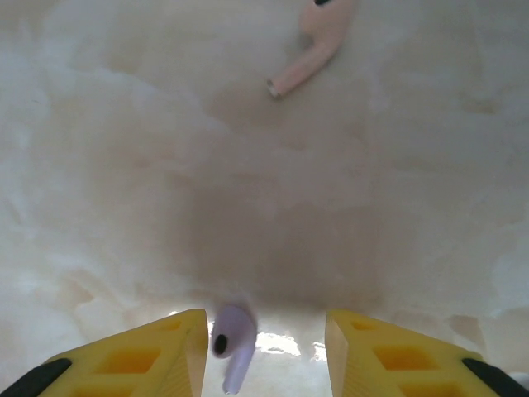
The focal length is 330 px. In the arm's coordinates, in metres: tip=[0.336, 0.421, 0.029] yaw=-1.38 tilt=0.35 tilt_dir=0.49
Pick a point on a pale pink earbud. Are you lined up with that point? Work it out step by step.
Pale pink earbud: pixel (323, 43)
Going straight down, the gripper lands at: (271, 301)
Gap right in the picture: about 0.015 m
Gap up in the picture: about 0.080 m
Picture right, in the arm's axes = (cos(yaw), sin(yaw)) = (cos(-1.38), sin(-1.38)) = (0.190, -0.982)
Picture up, in the arm's axes = (-sin(yaw), cos(yaw)) = (0.982, 0.190)
Move = gap right * picture right + gap up * picture up = 0.015 * (0.190, -0.982) + 0.080 * (0.982, 0.190) = (0.081, 0.000) m
Goal = tip + move = (0.336, 0.421) + (0.081, 0.000) = (0.417, 0.421) m
Distance to move = sqrt(0.081^2 + 0.000^2) = 0.081 m
Lined up (within 0.02 m)? 0.081 >= 0.02, so no
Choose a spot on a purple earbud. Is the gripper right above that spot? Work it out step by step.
Purple earbud: pixel (233, 343)
Going straight down, the gripper lands at: (271, 301)
Gap right in the picture: about -0.011 m
Gap up in the picture: about -0.009 m
Picture right, in the arm's axes = (cos(yaw), sin(yaw)) = (cos(-1.38), sin(-1.38)) = (0.190, -0.982)
Picture up, in the arm's axes = (-sin(yaw), cos(yaw)) = (0.982, 0.190)
Move = gap right * picture right + gap up * picture up = -0.011 * (0.190, -0.982) + (-0.009) * (0.982, 0.190) = (-0.011, 0.009) m
Goal = tip + move = (0.336, 0.421) + (-0.011, 0.009) = (0.325, 0.430) m
Distance to move = sqrt((-0.011)^2 + 0.009^2) = 0.014 m
Lined up (within 0.02 m)? 0.014 < 0.02, so yes
